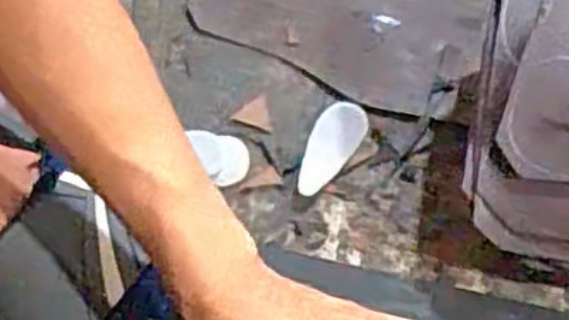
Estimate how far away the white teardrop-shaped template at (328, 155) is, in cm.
58.1
